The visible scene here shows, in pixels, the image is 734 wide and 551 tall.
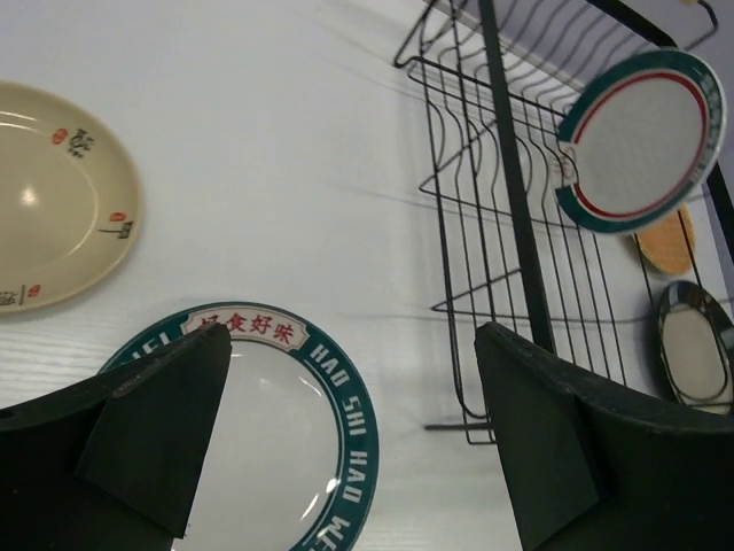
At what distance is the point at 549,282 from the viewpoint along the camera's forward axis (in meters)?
0.513

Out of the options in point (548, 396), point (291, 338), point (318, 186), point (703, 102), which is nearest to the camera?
point (548, 396)

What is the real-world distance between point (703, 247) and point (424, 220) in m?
0.576

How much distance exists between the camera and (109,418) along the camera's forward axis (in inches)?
3.24

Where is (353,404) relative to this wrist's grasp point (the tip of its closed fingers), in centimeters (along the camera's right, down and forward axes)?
(-0.7, 7.6, 18.9)

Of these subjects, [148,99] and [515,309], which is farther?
[515,309]

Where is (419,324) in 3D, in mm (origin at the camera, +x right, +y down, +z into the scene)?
(44, 38, 409)

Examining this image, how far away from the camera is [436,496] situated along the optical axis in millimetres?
368

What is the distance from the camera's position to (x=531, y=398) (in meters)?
0.103

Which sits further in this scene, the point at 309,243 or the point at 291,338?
the point at 309,243

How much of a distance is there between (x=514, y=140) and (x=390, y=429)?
24.0 cm

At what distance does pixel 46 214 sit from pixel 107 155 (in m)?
0.057

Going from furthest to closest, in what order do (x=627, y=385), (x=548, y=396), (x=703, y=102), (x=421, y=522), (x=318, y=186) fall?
(x=627, y=385) → (x=703, y=102) → (x=318, y=186) → (x=421, y=522) → (x=548, y=396)

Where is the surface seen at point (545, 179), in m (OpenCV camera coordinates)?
(0.223, -0.130, 0.569)

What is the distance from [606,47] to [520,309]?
44.4cm

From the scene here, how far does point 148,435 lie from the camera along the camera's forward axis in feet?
0.317

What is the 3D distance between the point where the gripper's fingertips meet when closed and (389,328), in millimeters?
244

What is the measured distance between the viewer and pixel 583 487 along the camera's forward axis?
78 mm

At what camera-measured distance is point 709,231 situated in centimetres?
76.3

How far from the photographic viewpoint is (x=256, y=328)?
12.59 inches

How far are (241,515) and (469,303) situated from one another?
0.891 ft

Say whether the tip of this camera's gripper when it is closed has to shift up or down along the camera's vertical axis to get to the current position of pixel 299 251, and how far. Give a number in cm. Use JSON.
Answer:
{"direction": "up", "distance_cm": 4.1}

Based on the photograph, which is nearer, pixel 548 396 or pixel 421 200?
pixel 548 396

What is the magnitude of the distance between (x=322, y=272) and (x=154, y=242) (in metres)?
0.130

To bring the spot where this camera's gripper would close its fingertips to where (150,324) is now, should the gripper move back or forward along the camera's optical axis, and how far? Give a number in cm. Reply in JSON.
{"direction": "forward", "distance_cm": 15.0}

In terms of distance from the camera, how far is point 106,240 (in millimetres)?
297

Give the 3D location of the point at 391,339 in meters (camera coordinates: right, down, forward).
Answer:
(0.018, 0.050, 0.390)
